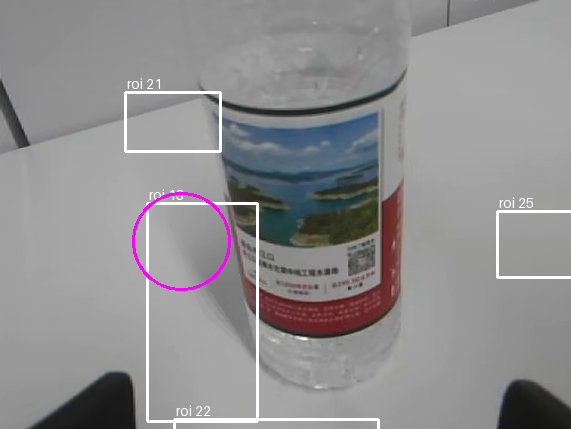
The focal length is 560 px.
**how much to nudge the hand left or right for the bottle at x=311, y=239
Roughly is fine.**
left: 3mm

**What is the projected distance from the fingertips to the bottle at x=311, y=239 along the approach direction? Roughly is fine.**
roughly 59mm

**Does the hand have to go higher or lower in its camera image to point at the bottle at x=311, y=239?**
up

